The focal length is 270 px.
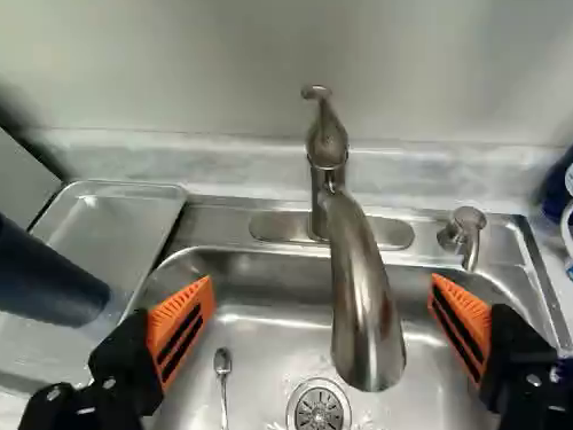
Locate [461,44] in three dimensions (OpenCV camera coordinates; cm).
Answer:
(19.4, -19.0, 28.4)

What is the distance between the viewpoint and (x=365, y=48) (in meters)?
0.312

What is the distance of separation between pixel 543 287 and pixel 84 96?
730 millimetres

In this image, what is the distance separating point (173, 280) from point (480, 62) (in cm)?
53.3

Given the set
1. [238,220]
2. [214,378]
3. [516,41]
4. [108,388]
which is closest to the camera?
[108,388]

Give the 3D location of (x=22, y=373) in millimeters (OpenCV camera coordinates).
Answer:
(-338, 204, 379)

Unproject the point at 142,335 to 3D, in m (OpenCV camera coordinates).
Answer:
(-0.062, 0.052, 0.126)

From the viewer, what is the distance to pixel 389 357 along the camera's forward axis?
162 mm

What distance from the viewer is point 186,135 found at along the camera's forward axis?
47.4 centimetres

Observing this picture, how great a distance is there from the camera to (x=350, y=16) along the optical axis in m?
0.290

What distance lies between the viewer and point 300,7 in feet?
0.964

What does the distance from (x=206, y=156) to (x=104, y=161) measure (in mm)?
198

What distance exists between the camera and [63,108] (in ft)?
1.585

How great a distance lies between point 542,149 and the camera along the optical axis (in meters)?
0.354

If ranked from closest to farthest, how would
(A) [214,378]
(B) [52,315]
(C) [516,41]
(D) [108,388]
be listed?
(D) [108,388]
(C) [516,41]
(B) [52,315]
(A) [214,378]

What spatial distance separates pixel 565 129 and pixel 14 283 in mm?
690

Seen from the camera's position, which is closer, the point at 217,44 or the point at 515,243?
the point at 217,44

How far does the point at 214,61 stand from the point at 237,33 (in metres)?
0.050

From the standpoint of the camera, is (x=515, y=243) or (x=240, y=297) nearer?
(x=515, y=243)

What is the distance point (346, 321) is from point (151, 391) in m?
0.109

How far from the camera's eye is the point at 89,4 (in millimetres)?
338

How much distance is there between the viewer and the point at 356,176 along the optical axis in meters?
0.441

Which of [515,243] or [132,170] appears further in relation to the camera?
[132,170]
